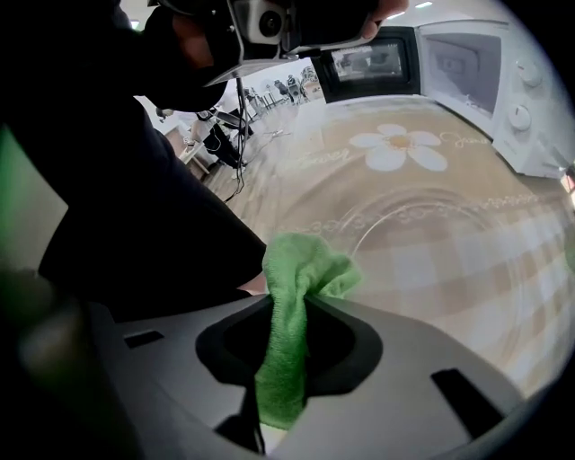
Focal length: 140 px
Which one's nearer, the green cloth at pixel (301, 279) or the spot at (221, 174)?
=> green cloth at pixel (301, 279)
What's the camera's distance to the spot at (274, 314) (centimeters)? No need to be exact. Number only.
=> 7
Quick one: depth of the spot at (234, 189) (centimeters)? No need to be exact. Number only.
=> 206
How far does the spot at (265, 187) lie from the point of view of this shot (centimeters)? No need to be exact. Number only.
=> 171
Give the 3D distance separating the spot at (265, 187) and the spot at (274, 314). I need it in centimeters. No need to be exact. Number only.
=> 176
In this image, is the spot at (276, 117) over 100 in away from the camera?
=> yes
